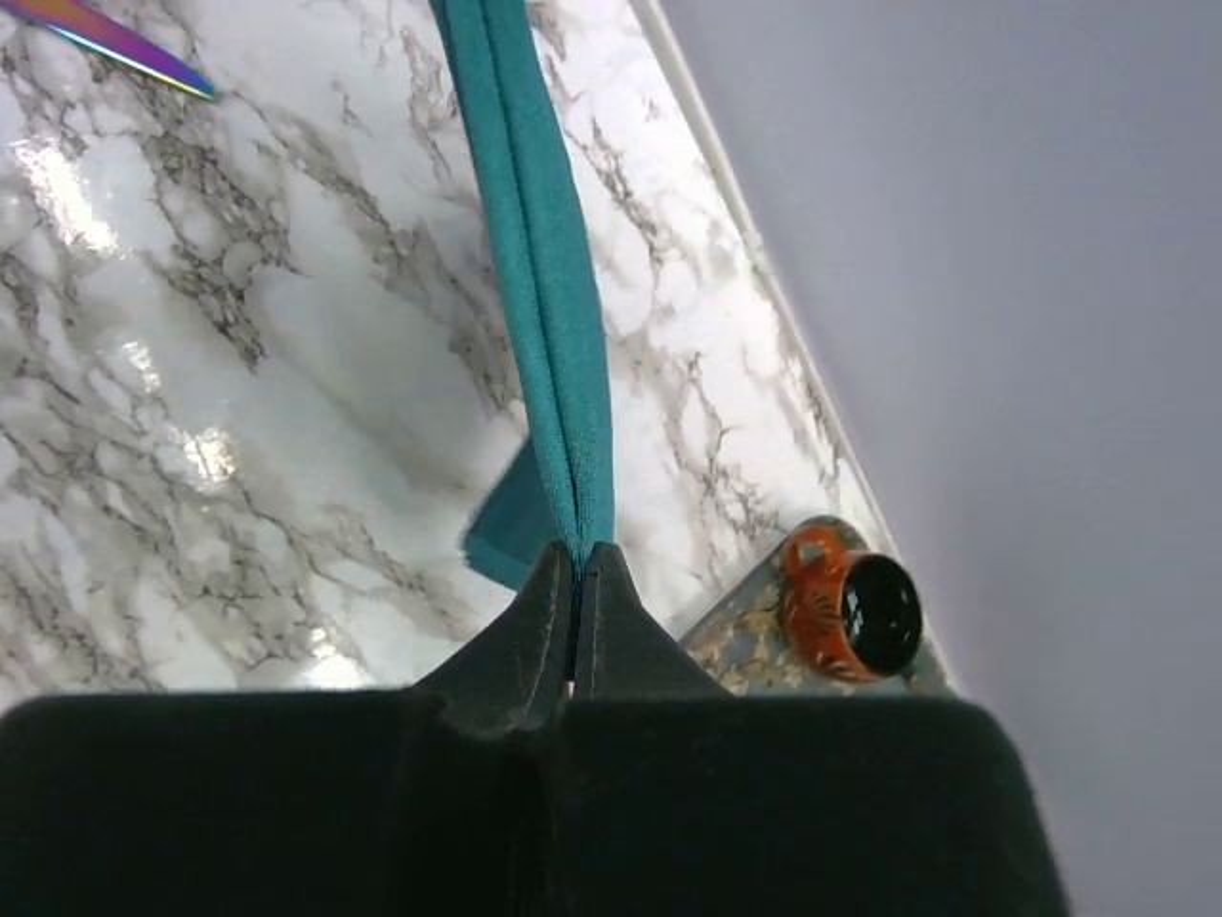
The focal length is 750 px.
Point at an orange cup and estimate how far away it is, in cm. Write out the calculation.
Position in the image: (850, 610)
Opposite edges: (783, 603), (919, 603)
Size in the image = 919 − 783 = 136 px
Physical size ≈ 8.4 cm
Depth = focal length × physical size / size in the image = 750 × 8.4 / 136 = 46.3 cm
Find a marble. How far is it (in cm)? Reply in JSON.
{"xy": [260, 400], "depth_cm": 36.5}
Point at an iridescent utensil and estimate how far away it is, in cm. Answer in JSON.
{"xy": [86, 29], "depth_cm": 34.9}
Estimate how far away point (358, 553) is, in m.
0.376
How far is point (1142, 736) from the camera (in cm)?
45.4
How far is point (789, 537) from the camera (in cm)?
50.2
